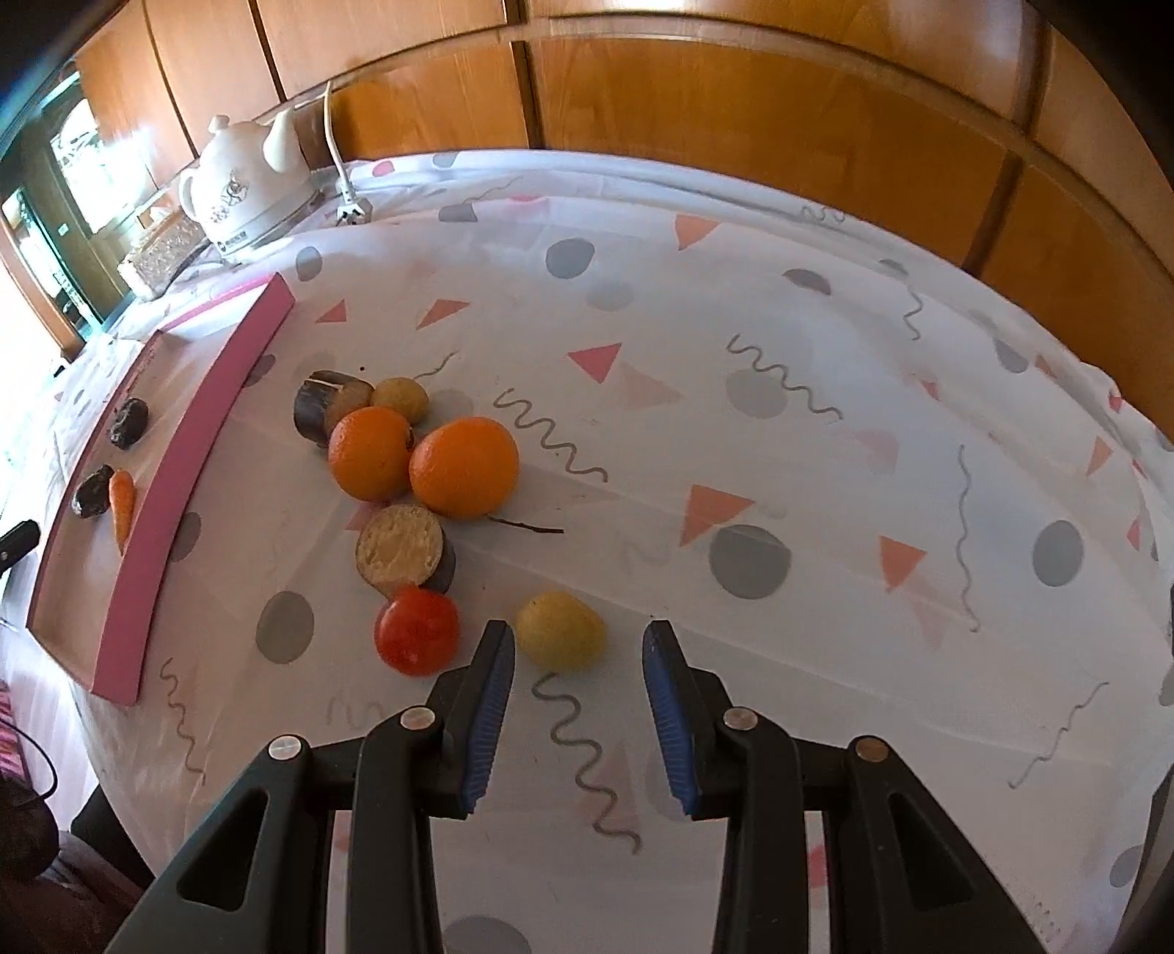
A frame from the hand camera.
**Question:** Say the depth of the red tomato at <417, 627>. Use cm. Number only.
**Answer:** 13.4

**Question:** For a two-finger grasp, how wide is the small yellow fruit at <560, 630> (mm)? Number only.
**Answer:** 28

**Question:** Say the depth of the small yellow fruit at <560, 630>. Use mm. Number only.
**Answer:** 134

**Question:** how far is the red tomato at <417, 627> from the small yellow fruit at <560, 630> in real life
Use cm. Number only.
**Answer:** 4.5

